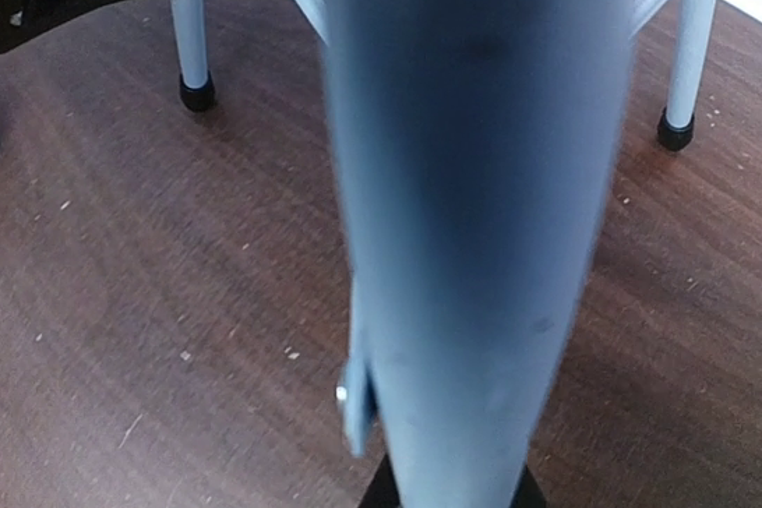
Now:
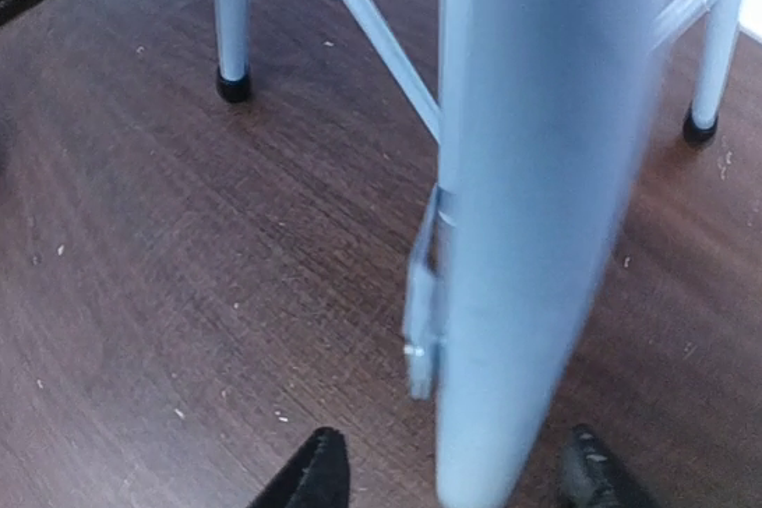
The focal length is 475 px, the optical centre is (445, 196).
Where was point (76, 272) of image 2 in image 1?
[80, 225]
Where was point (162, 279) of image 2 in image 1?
[170, 226]
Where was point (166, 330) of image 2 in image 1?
[173, 274]
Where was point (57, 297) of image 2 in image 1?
[61, 251]
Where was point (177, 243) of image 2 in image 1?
[186, 191]
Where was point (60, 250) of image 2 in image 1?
[65, 206]
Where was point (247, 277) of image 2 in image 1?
[257, 218]
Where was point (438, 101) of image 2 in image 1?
hidden
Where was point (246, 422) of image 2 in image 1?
[255, 361]
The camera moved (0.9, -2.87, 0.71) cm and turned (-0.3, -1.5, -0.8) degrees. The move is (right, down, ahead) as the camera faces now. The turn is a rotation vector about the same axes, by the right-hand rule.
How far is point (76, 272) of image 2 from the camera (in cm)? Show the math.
In image 1: (80, 225)
Lens distortion: too large to triangulate
Estimated depth ≈ 19.5 cm
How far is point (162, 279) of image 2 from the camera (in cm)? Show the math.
In image 1: (170, 226)
Lens distortion: too large to triangulate
Estimated depth ≈ 19.7 cm
